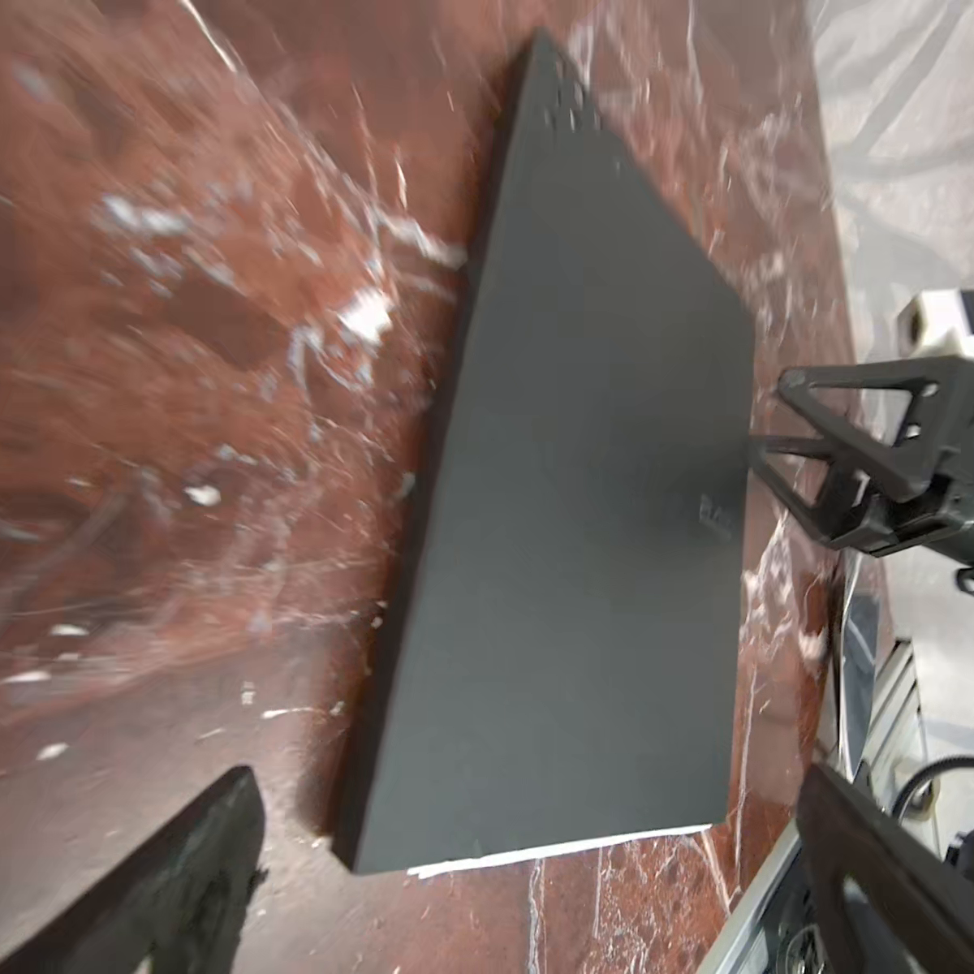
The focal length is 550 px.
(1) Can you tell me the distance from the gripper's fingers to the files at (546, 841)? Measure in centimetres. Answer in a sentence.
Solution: The separation between the fingertips and the files at (546, 841) measures 14.3 centimetres.
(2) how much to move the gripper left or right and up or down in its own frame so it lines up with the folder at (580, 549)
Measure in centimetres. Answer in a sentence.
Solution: The in-plane displacement from the gripper axis to the folder at (580, 549) amounts to 2.5 centimetres right and 4.2 centimetres down.
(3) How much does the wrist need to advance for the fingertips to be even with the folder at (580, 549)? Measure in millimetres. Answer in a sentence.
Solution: The folder at (580, 549) lies ahead of the gripper tips, along the gripper axis, by 140 millimetres.
